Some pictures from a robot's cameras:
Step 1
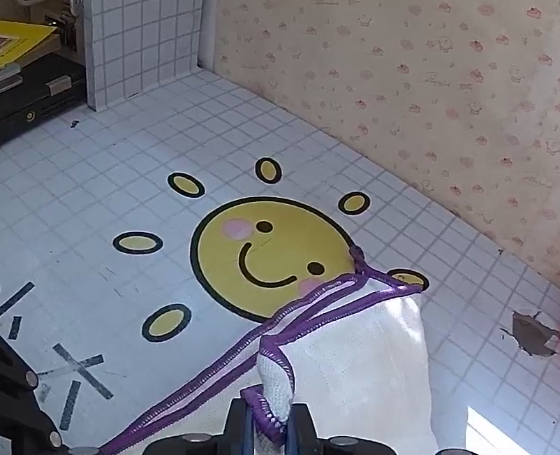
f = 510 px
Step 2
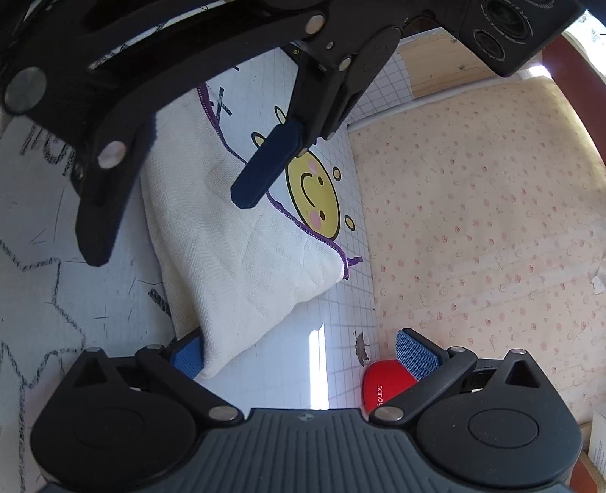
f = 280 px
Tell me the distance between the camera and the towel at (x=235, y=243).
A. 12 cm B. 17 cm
B. 17 cm
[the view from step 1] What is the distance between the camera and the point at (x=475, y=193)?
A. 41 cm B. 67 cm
A. 41 cm
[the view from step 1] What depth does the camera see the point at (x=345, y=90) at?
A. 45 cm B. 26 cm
A. 45 cm
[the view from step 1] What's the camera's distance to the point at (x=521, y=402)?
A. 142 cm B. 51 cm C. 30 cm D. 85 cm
C. 30 cm
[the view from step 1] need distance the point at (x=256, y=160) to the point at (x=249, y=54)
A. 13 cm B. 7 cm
A. 13 cm
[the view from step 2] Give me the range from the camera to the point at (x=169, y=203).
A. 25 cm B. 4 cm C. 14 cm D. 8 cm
C. 14 cm
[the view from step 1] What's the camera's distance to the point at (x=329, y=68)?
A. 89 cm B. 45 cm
B. 45 cm
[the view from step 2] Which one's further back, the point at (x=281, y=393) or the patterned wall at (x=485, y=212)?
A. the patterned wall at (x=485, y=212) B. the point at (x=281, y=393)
A. the patterned wall at (x=485, y=212)
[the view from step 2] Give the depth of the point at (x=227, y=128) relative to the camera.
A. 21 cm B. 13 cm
A. 21 cm
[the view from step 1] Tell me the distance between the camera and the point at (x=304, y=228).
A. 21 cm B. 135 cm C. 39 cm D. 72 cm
C. 39 cm
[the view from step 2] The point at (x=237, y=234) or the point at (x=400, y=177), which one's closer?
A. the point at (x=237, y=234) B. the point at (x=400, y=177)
A. the point at (x=237, y=234)
